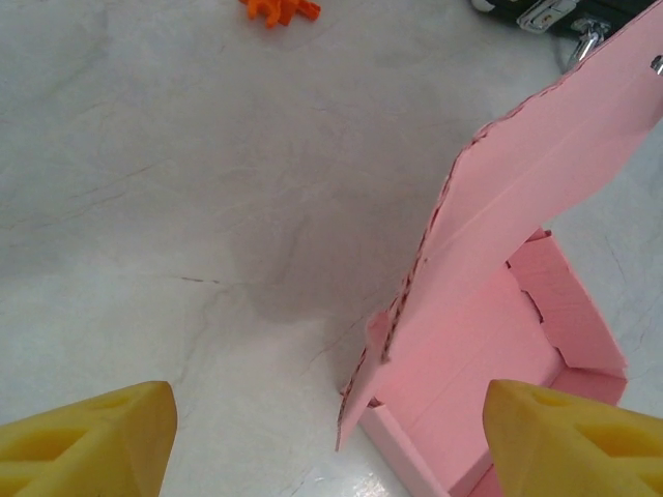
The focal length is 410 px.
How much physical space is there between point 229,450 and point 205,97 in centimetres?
17.8

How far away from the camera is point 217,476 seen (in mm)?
187

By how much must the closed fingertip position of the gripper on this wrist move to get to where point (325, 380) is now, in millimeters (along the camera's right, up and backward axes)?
(-1, -34, -123)

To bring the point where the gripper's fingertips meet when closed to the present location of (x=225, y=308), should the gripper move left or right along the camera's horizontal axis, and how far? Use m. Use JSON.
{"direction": "left", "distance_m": 0.050}

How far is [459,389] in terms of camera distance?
0.812 ft

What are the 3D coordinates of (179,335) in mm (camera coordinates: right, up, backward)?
(-69, -40, -191)

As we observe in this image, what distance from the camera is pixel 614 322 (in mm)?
314

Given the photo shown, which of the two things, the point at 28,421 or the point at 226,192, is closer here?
the point at 28,421

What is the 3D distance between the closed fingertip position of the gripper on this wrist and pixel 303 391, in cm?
12.4

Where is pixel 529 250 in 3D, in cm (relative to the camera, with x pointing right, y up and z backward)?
(12.8, 0.0, -25.4)

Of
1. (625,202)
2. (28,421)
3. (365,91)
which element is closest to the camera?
(28,421)

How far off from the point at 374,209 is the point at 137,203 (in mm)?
129

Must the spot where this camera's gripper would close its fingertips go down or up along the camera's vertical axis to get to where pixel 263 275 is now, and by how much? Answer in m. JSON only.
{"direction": "up", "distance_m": 0.022}

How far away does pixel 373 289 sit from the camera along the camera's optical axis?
0.235m

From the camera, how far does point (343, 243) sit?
0.232 metres

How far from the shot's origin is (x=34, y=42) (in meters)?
0.185

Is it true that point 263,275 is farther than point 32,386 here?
Yes

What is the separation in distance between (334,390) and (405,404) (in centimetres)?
4.6

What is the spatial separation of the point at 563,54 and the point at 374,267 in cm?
26.8

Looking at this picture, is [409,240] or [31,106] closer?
[31,106]

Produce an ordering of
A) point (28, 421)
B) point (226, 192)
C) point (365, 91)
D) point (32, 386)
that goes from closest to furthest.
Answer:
1. point (28, 421)
2. point (32, 386)
3. point (226, 192)
4. point (365, 91)

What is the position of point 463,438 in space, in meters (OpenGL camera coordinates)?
(0.083, -0.114, -0.243)

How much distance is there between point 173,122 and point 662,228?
0.411 meters

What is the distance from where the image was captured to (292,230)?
221mm

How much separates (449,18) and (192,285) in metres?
0.262

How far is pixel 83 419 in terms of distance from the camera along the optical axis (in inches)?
2.82

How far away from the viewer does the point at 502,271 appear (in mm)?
275
